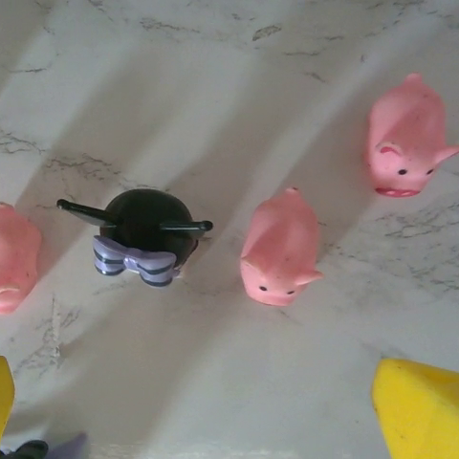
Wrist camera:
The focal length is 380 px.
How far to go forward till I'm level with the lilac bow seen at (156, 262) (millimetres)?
roughly 40 mm

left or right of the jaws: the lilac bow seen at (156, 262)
left

